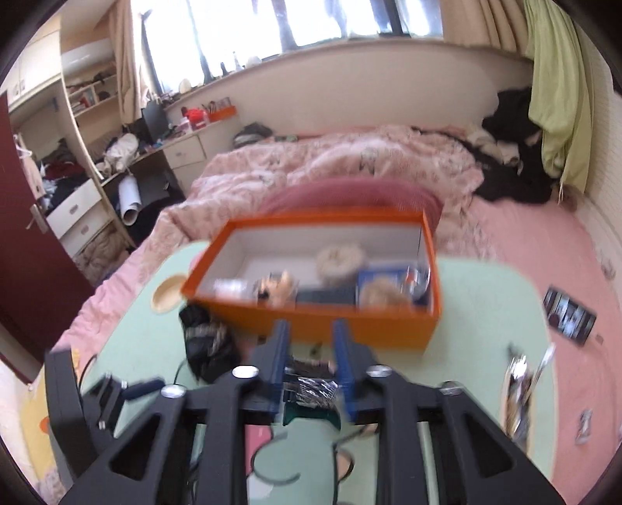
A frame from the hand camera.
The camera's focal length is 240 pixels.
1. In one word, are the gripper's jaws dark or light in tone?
Dark
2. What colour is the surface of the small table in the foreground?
Pale green
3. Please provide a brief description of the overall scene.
The photograph shows a bedroom with an unmade bed, over which a small table holding an open box of assorted items has been placed. A desk and shelving stand to the left, and a row of bright windows runs along the far wall. The jaws of a gripper extend into the foreground.
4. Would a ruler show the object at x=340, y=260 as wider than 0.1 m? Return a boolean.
false
